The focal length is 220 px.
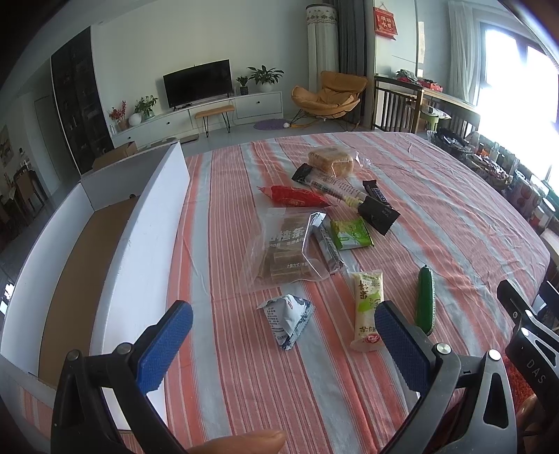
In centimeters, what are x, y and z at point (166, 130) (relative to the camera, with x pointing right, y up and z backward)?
(-148.9, 141.6, -220.5)

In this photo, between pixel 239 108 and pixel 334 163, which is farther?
pixel 239 108

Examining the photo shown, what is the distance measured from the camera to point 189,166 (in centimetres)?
50.7

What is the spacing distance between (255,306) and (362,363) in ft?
0.43

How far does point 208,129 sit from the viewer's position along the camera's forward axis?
2.35 metres

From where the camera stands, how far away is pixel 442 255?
0.26m

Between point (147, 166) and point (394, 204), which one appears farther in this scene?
point (147, 166)

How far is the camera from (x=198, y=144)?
2133 mm

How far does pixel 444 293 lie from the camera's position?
216 mm

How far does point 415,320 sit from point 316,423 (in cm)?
15.3

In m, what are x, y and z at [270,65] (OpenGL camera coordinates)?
(-0.153, 2.251, -2.096)

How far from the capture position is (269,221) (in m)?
0.32

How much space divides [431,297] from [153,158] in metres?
0.54

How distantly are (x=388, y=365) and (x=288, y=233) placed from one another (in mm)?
197

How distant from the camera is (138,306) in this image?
0.17 m

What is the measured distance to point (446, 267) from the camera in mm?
244
